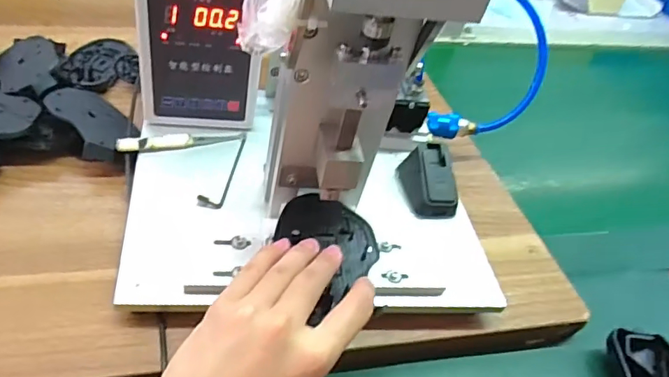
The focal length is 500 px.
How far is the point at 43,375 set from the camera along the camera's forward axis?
319mm

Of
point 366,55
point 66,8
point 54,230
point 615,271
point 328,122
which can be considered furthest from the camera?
point 66,8

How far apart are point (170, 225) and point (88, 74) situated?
0.253 m

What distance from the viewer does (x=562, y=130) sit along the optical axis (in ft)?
3.032

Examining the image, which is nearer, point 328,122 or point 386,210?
point 328,122

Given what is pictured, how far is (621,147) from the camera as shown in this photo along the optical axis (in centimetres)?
88.5

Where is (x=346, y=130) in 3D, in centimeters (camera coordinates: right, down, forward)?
(0.6, -3.6, 32.0)

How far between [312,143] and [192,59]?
0.539 ft

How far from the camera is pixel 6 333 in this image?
0.331 m

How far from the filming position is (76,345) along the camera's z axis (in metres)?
0.337

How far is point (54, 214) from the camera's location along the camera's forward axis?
41.5 cm

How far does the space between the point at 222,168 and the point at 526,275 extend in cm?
29.0

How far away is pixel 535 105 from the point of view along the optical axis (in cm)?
95.5

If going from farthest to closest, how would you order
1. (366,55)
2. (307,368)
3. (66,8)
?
1. (66,8)
2. (366,55)
3. (307,368)

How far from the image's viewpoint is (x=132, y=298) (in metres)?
0.345

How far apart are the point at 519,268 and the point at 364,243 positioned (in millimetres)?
180

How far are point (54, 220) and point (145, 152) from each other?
0.328ft

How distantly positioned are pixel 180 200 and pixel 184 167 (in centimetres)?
4.4

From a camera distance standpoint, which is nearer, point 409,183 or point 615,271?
point 409,183

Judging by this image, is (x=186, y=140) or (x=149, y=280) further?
(x=186, y=140)

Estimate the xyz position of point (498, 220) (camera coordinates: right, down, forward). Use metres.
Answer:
(0.156, 0.032, 0.517)

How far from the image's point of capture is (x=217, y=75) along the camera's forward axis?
457mm

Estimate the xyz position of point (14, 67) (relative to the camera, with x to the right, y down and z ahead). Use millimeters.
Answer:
(-346, -131, 509)
